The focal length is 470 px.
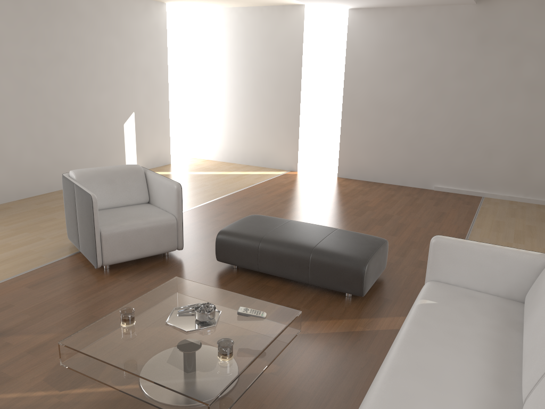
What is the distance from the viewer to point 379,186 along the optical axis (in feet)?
23.1

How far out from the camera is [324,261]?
3450mm

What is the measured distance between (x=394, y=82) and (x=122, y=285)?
16.2ft

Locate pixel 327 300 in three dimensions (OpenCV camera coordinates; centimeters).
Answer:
(40, 70, 346)

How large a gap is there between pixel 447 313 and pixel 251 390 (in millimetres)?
1118

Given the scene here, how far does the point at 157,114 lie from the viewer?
7719 millimetres

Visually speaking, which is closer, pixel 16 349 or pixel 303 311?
pixel 16 349

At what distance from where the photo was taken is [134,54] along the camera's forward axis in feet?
23.2

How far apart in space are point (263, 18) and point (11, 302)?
5.84 meters

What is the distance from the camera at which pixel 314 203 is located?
6.01m

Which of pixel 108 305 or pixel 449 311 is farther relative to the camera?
pixel 108 305

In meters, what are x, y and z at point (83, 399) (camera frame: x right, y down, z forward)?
(-0.94, 0.97, 2.36)

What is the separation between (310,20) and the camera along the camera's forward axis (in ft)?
24.3

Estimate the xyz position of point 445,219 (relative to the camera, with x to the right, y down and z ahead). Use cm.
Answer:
(202, 17, 551)

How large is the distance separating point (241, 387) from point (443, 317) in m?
1.12

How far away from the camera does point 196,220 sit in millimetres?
5180

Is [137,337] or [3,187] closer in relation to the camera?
[137,337]

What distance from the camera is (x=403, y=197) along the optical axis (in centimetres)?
644

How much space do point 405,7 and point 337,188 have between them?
2664 millimetres

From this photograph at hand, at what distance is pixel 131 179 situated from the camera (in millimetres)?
4370

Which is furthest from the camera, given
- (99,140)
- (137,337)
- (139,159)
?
(139,159)

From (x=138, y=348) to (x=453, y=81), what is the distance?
18.8 ft

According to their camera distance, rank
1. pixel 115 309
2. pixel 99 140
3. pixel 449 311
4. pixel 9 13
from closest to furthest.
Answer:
1. pixel 449 311
2. pixel 115 309
3. pixel 9 13
4. pixel 99 140
